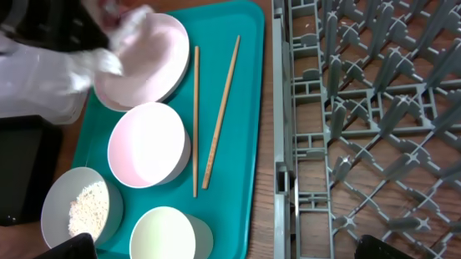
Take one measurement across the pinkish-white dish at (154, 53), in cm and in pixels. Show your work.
Real size ≈ 17.9 cm
Edges: (116, 110), (181, 23)
Size in pixels = √((181 − 116)² + (110 − 23)²) = 109 px
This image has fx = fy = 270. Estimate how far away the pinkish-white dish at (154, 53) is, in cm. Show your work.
Distance = focal length × real size / size in pixels = 270 × 17.9 / 109 = 44.3 cm
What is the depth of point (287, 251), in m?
0.238
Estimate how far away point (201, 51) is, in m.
0.440
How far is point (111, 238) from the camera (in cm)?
39.4
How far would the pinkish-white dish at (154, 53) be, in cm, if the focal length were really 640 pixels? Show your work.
Distance = focal length × real size / size in pixels = 640 × 17.9 / 109 = 105.1 cm
